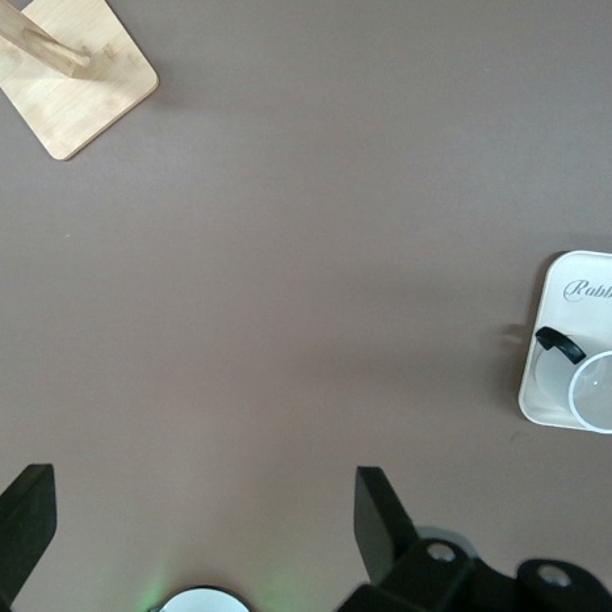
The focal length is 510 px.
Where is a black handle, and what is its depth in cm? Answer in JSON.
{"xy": [549, 336], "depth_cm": 59.4}
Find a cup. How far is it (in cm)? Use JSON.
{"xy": [602, 382], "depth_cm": 62.8}
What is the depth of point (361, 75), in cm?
58.5
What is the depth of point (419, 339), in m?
0.638
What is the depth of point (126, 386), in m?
0.672
